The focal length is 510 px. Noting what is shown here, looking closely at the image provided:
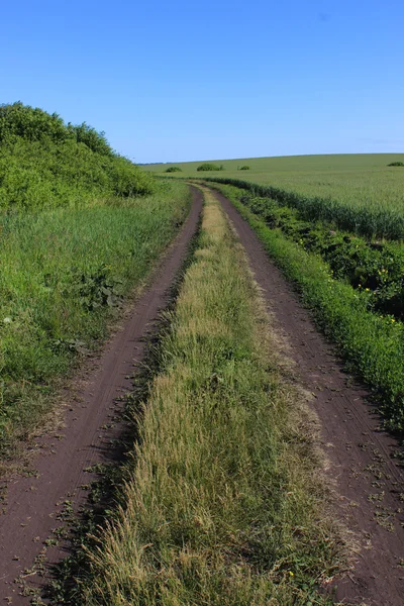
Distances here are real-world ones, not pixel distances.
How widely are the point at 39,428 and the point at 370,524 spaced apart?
3390 millimetres

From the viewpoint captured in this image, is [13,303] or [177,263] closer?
[13,303]

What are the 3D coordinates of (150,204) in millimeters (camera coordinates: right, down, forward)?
(-2473, -4775, 24531)

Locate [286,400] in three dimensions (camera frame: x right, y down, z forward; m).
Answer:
(0.94, 1.08, 5.62)

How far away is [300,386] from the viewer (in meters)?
6.20

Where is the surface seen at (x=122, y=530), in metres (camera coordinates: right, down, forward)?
(-0.52, 1.49, 3.30)

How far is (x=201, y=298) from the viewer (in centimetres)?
893

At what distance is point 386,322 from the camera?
8.18 metres

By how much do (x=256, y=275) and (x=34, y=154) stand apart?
49.7 ft

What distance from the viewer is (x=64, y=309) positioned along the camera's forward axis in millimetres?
8398

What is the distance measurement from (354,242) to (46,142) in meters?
18.4

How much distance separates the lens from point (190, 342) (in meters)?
6.87

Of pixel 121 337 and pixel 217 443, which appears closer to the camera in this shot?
pixel 217 443

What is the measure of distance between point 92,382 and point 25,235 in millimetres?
6614

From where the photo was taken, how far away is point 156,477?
4039mm

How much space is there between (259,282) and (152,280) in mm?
2608

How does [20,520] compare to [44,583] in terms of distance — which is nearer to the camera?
[44,583]

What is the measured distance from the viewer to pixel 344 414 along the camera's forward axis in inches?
219

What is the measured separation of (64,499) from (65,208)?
599 inches

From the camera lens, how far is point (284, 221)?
71.5 feet

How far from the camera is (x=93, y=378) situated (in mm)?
6668

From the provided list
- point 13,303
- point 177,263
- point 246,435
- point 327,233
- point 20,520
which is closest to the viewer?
point 20,520

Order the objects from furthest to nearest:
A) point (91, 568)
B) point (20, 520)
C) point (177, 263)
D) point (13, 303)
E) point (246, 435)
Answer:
1. point (177, 263)
2. point (13, 303)
3. point (246, 435)
4. point (20, 520)
5. point (91, 568)
